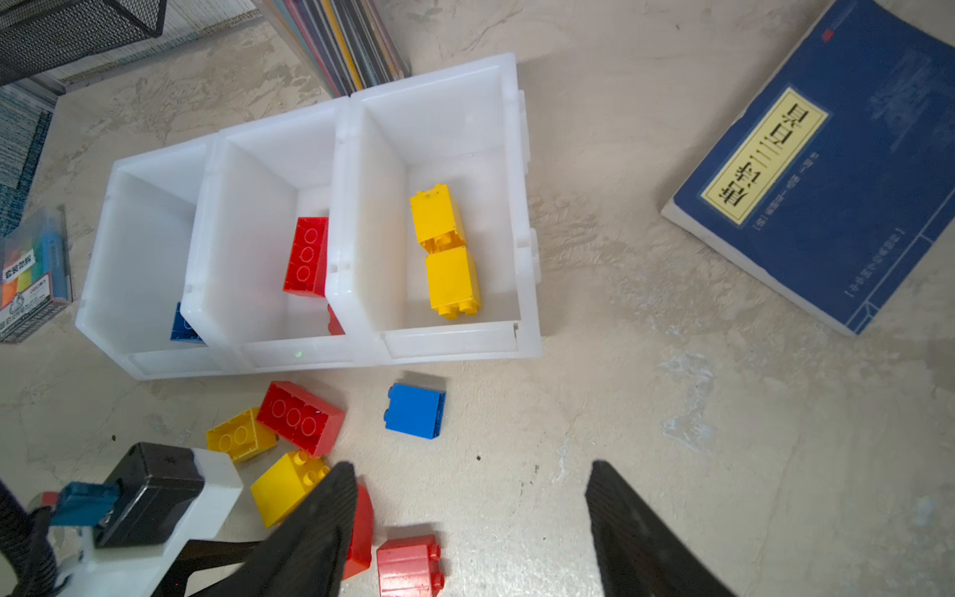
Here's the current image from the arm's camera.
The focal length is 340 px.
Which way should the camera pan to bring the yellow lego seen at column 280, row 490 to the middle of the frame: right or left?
left
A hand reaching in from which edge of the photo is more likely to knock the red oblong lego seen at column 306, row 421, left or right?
left
